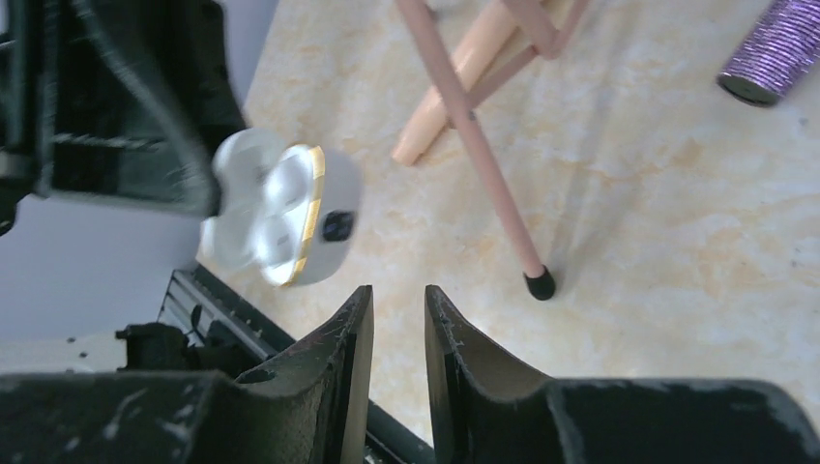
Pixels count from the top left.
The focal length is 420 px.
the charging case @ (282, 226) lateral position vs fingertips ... 1.6 inches to the left
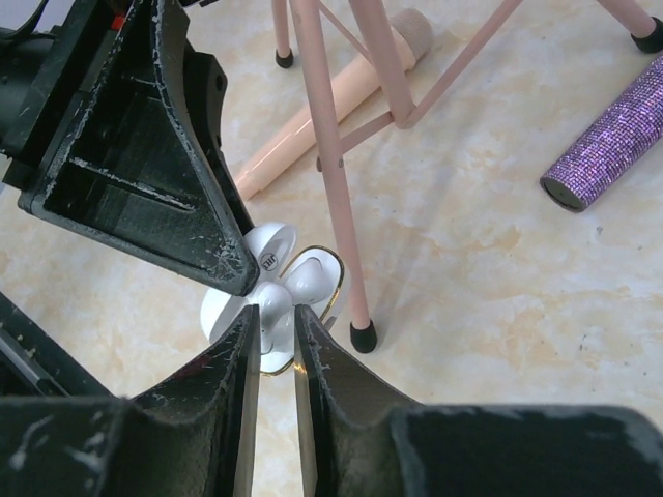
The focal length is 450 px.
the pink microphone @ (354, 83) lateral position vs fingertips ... 2.5 inches to the right
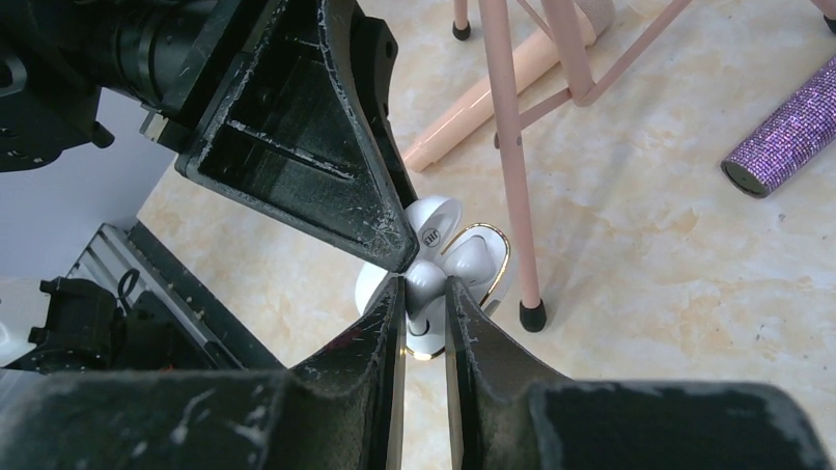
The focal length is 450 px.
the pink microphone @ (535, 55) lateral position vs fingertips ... 3.6 inches to the right
